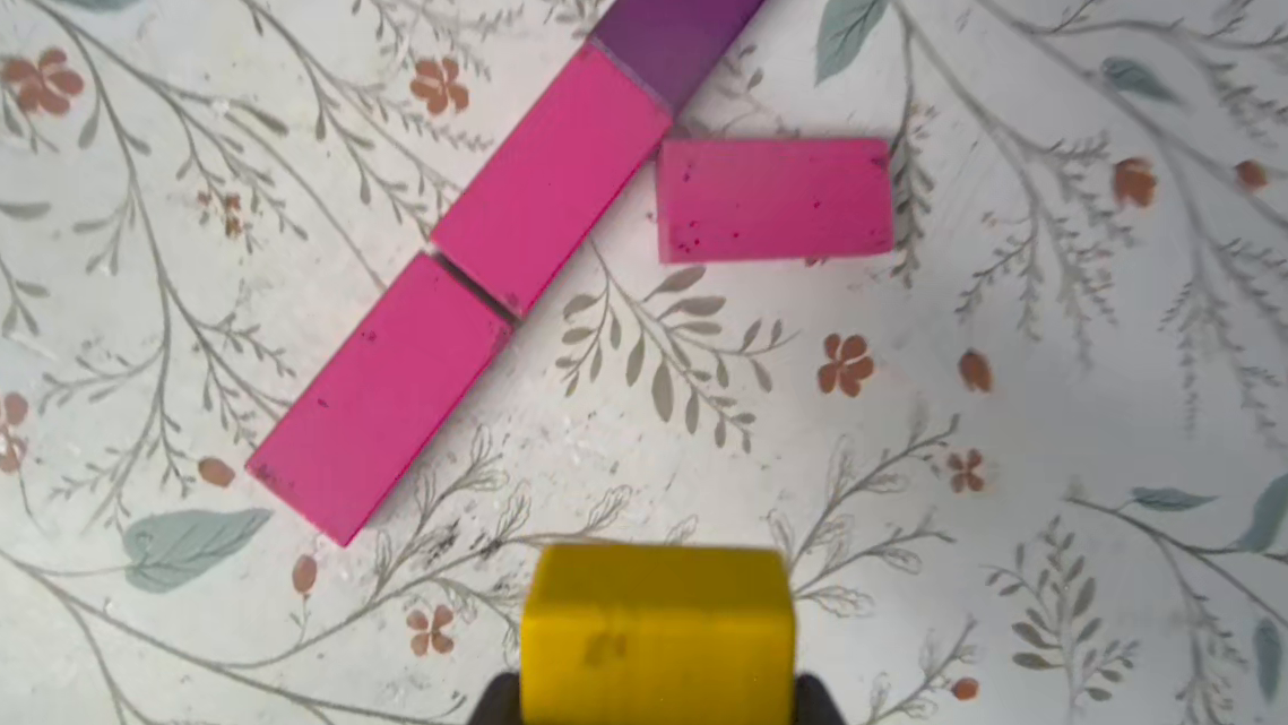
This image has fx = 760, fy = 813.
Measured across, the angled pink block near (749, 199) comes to 2.8cm.
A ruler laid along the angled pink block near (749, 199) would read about 6.3cm.
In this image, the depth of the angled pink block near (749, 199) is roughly 19.4cm.
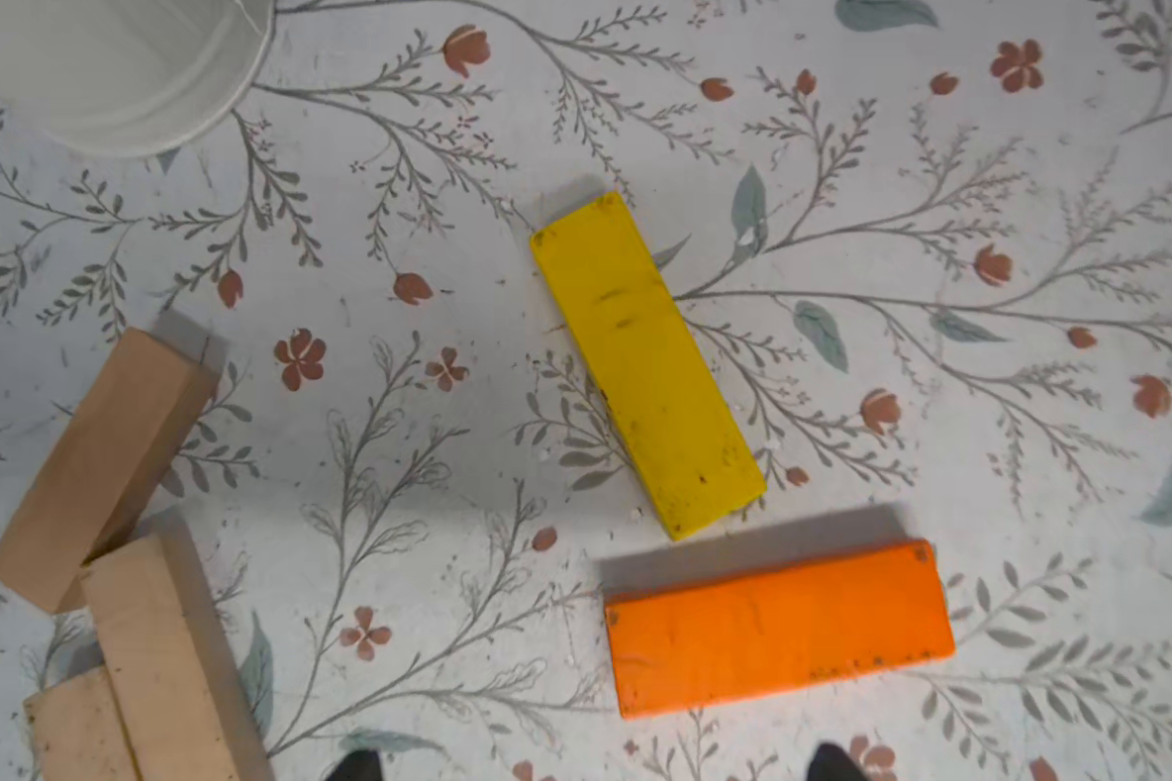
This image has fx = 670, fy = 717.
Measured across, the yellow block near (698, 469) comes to 2.8cm.
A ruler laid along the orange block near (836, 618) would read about 8.7cm.
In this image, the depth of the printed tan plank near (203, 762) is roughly 17.7cm.
